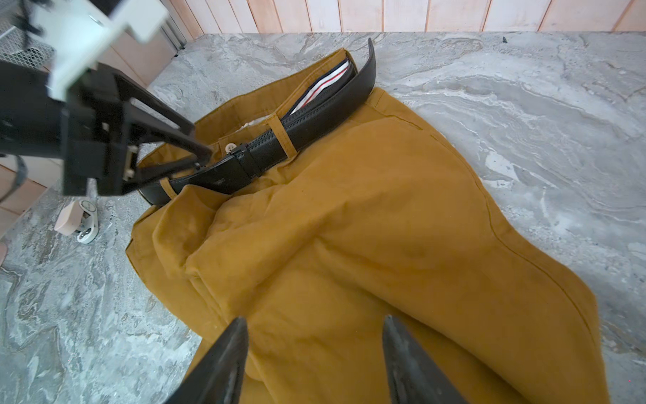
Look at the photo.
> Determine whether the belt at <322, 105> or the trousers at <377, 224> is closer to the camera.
the trousers
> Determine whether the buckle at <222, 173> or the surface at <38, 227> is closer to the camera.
the buckle at <222, 173>
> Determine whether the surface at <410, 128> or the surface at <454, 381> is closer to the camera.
the surface at <454, 381>
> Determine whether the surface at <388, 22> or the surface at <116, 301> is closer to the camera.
the surface at <116, 301>
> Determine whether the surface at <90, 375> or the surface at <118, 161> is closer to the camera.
the surface at <118, 161>
